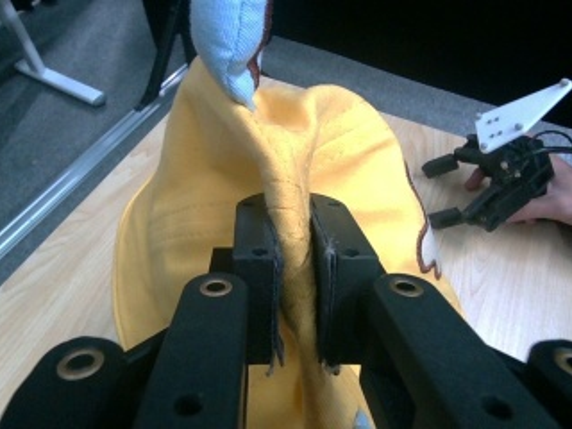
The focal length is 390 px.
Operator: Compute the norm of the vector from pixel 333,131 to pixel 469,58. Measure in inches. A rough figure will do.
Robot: 51 in.
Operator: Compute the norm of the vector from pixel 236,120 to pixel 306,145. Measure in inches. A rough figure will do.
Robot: 1 in.
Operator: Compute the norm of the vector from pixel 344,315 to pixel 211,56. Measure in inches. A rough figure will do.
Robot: 3 in.
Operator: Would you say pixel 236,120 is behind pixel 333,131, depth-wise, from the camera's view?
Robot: No.
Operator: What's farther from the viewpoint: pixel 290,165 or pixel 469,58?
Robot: Pixel 469,58.
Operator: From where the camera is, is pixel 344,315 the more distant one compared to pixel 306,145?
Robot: No.
